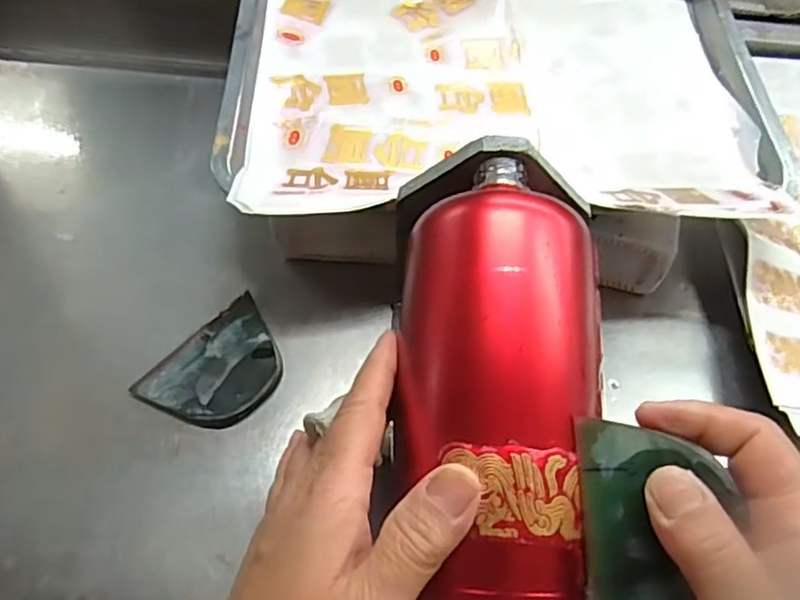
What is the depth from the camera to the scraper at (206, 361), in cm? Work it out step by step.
Edges: (135, 399), (255, 301)
Real size across the line of sight ≈ 8.8 cm
Size in the image = √((255 - 135)² + (399 - 301)²) = 155 px
Focal length ≈ 650 px
Distance = focal length × real size / size in the image = 650 × 8.8 / 155 = 36.9 cm
